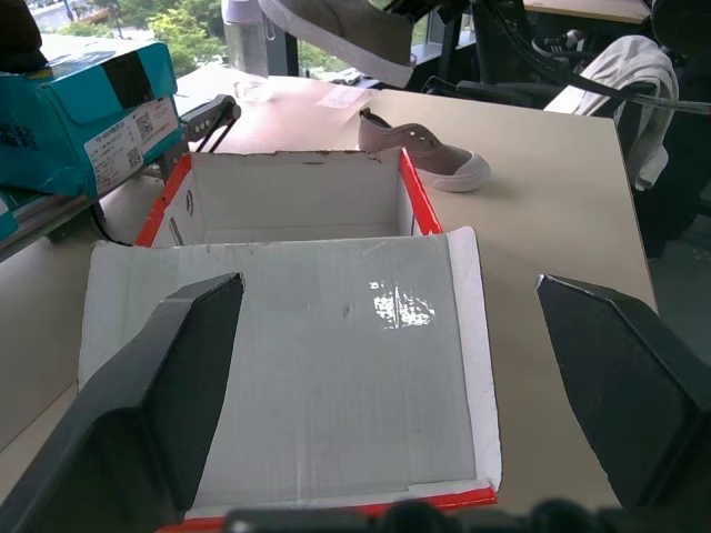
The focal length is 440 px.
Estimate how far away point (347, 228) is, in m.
0.428
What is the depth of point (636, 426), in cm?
7.0
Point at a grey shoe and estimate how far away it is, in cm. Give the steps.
Pixel: (450, 169)
Endpoints: (361, 122), (481, 185)
Size in the image = √((481 − 361)² + (185 − 122)²) = 136 px
Actual size ≈ 15.5 cm
Distance from the camera = focal length × actual size / size in the image = 440 × 15.5 / 136 = 50.1 cm
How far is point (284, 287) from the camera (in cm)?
26.8
